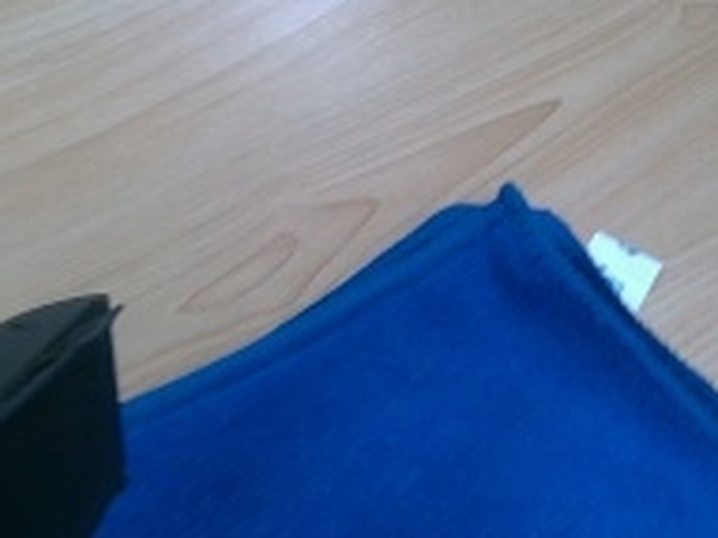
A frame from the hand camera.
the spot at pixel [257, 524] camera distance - 17.3 cm
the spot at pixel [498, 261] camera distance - 20.7 cm
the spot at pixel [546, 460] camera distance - 18.7 cm
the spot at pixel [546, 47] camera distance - 26.9 cm
